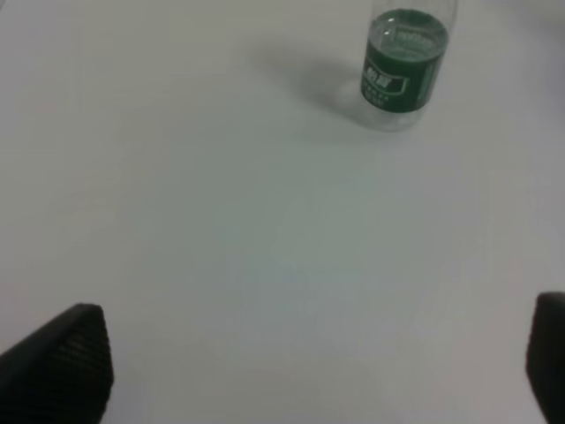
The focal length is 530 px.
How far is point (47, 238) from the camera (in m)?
0.365
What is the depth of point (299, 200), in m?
0.392
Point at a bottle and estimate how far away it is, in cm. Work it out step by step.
Position in the image: (409, 30)
Edge pixels: (365, 57), (439, 68)
Apparent span = sqrt((439 - 365)^2 + (68 - 57)^2) = 75 px
True span ≈ 5.3 cm
Distance = focal length * true span / apparent span = 530 * 5.3 / 75 = 37.5 cm
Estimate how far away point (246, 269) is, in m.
0.354
